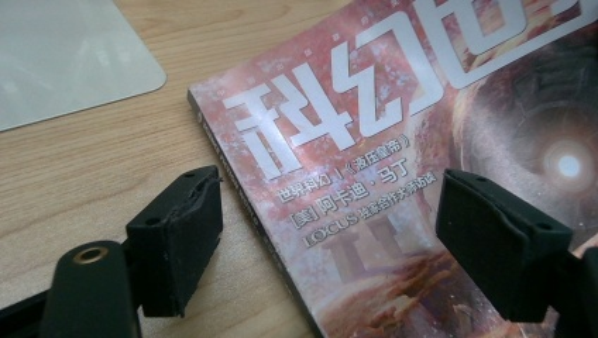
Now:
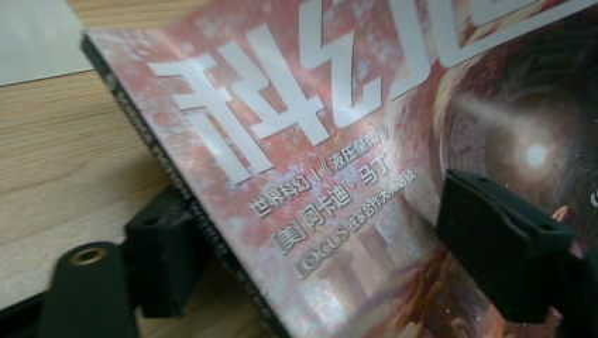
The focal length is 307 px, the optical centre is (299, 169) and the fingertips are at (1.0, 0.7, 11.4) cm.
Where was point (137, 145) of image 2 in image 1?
[191, 159]
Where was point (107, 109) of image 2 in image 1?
[166, 125]
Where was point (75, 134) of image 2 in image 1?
[139, 150]
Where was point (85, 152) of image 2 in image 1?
[147, 167]
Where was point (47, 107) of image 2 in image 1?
[117, 127]
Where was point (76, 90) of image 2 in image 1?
[141, 110]
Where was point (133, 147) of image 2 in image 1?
[187, 160]
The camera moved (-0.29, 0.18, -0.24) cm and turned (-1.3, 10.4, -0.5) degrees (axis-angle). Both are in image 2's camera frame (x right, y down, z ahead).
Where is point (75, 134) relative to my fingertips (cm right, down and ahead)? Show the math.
Same point in image 1: (139, 150)
Lens distortion: small
Corrected for the turn = (139, 150) rotated by (1.3, -10.4, 0.5) degrees = (60, 138)
Shift in x = 60 - 75 = -15 px
Pixels from centre = 60 - 299 = -239 px
Depth = (focal length · move right - pixels from centre · move ahead) / shift = (307 · (-0.29) - (-239) · (-0.24)) / (-15) = (-89.03 - 57.36) / (-15) = -146.39 / (-15) = 9.8 cm
Right of the camera = (x - centre x) · depth / focal length = (75 - 299) · 9.8 / 307 = -7.2 cm
Down from the camera = (y - centre y) · depth / focal length = (134 - 169) · 9.8 / 307 = -1.1 cm
Offset = (right, down, depth) - fingertips = (-7.2, -1.1, 9.8) - (1.0, 0.7, 11.4) = (-8.2, -1.8, -1.6) cm
Would closing now pinch that exact spot? no
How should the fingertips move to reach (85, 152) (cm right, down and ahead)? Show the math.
Same point in image 1: (147, 167)
Lens distortion: small
Corrected for the turn = (147, 167) rotated by (1.3, -10.4, 0.5) degrees = (70, 158)
Shift in x = 70 - 85 = -15 px
Pixels from centre = 70 - 299 = -229 px
Depth = (focal length · move right - pixels from centre · move ahead) / shift = (307 · (-0.29) - (-229) · (-0.24)) / (-15) = (-89.03 - 54.96) / (-15) = -143.99 / (-15) = 9.6 cm
Right of the camera = (x - centre x) · depth / focal length = (85 - 299) · 9.6 / 307 = -6.7 cm
Down from the camera = (y - centre y) · depth / focal length = (152 - 169) · 9.6 / 307 = -0.5 cm
Offset = (right, down, depth) - fingertips = (-6.7, -0.5, 9.6) - (1.0, 0.7, 11.4) = (-7.7, -1.2, -1.8) cm
Would closing now pinch that exact spot? no
